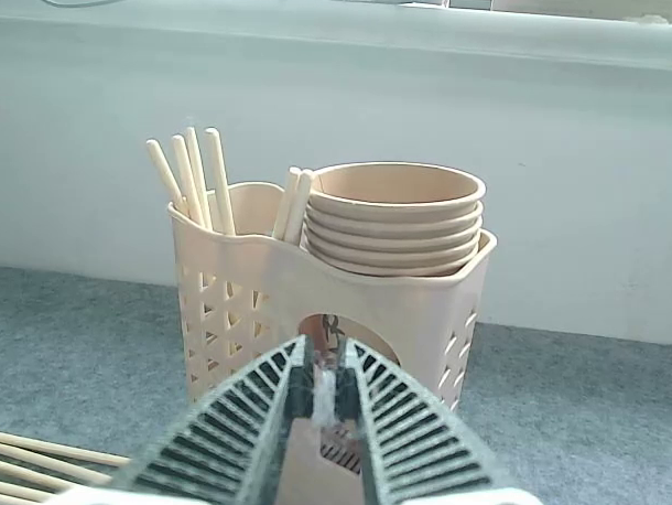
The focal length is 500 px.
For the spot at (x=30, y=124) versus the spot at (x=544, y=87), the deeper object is the spot at (x=30, y=124).
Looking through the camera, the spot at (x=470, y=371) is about 40.7 cm away.
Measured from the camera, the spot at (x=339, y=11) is 38.8 cm away.
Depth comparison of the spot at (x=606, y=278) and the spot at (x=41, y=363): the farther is the spot at (x=606, y=278).
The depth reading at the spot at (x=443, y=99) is 42.1 cm.
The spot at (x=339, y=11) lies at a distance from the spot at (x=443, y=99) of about 11.0 cm.
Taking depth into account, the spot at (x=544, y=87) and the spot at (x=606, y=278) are 18.3 cm apart.
